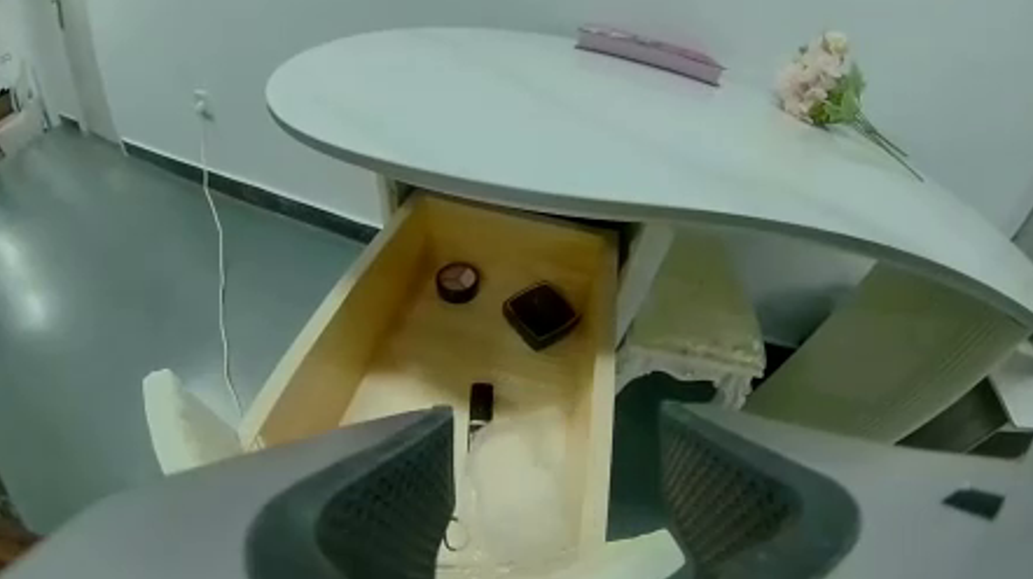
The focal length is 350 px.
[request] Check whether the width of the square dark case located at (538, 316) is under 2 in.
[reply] No
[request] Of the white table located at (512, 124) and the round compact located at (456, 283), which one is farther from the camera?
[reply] The farther one is the round compact.
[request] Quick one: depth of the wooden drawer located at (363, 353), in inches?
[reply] It's 11 in away.
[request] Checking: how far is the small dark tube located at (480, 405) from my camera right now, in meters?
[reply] Around 0.29 m.
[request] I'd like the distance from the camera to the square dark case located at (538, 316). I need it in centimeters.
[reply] Estimated at 37 cm.
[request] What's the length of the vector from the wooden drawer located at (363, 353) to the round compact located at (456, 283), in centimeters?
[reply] ~13 cm
